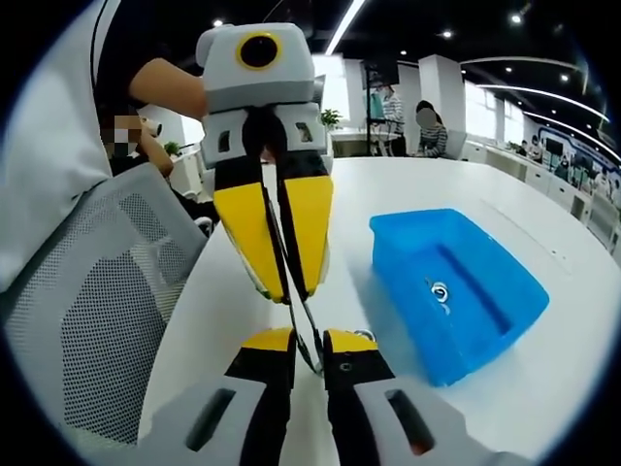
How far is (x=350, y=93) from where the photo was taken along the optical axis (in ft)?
11.501

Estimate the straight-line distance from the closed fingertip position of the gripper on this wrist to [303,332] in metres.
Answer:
0.033

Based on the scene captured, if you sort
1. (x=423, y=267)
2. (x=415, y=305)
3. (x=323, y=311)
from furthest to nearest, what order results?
(x=423, y=267)
(x=323, y=311)
(x=415, y=305)

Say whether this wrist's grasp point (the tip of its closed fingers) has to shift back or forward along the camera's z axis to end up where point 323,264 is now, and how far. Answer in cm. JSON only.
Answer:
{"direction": "back", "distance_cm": 5.5}

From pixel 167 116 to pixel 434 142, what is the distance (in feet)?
16.301

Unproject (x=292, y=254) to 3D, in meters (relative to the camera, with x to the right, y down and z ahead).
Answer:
(-0.007, 0.006, 0.073)

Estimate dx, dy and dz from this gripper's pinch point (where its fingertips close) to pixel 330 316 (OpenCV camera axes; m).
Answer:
(0.012, 0.006, 0.039)

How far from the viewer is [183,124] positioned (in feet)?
11.221

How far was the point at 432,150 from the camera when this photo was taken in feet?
5.695

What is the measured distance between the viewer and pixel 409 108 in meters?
3.582

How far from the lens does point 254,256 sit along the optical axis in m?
0.066

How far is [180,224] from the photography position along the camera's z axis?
0.856 ft

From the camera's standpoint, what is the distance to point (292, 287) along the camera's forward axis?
199 millimetres

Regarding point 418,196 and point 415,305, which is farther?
point 418,196

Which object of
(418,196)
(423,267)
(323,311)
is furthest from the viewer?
(418,196)

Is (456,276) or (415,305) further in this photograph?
(456,276)

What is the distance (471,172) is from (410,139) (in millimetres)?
4242

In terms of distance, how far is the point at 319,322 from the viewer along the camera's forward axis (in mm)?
160

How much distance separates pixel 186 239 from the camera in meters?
0.268

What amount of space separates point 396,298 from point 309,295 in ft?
0.416

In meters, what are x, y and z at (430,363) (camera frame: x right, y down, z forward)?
(0.082, 0.087, 0.104)

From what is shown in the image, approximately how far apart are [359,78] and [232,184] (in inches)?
188.62

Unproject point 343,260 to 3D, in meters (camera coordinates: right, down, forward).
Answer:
(0.036, 0.026, 0.228)

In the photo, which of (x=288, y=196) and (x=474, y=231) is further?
(x=474, y=231)

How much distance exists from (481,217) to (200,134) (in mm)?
5010

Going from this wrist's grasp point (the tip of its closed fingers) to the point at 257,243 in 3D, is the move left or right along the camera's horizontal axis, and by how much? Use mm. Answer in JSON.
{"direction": "left", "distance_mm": 22}

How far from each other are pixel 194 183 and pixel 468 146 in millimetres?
4478
